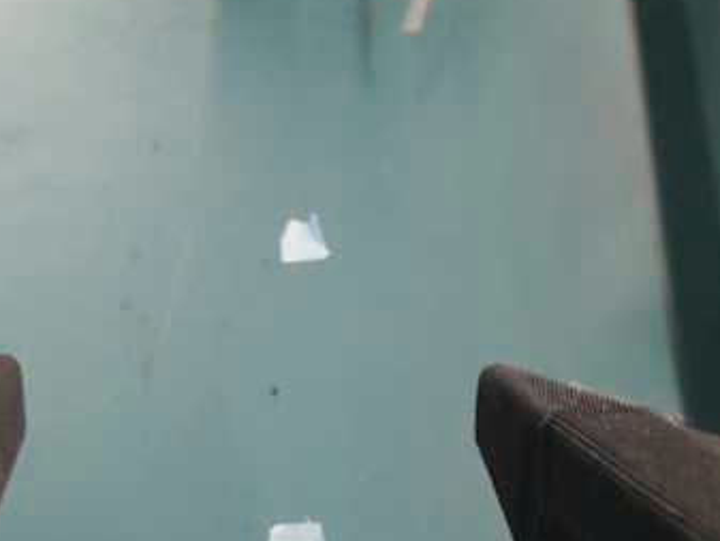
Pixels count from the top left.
what is distance of point (184, 131) to the camera about 0.289 m
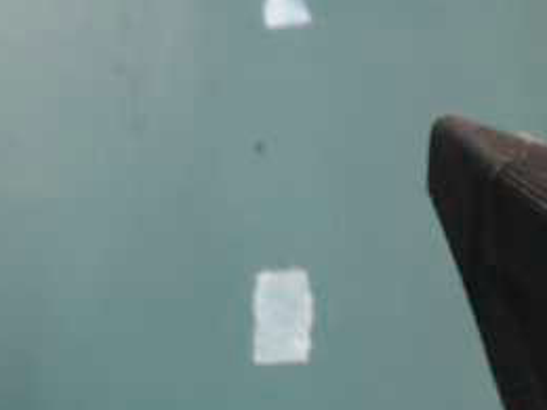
what is distance of point (177, 66) to the camera about 0.271 m
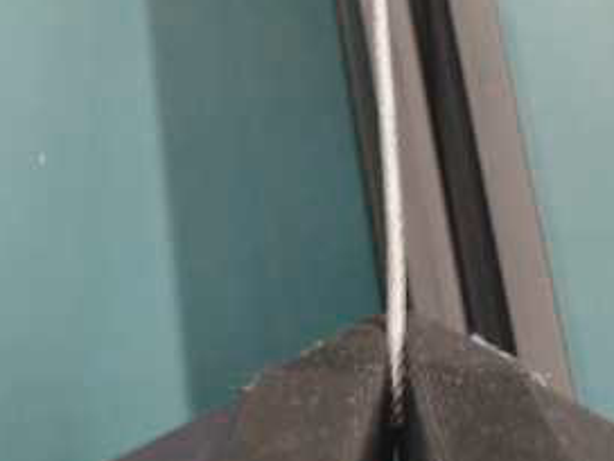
what is distance of point (150, 222) to the camera about 0.224 m
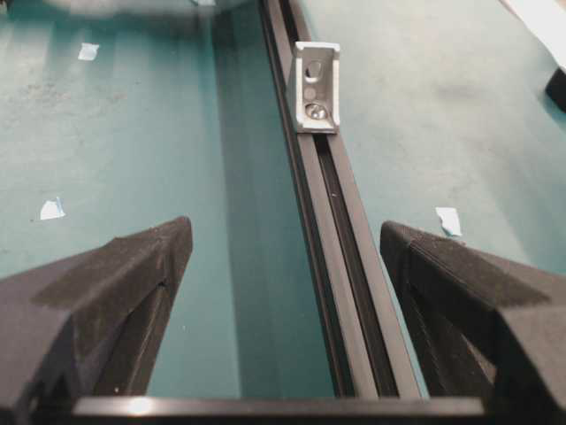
what is distance of point (183, 36) to the camera about 0.346 m
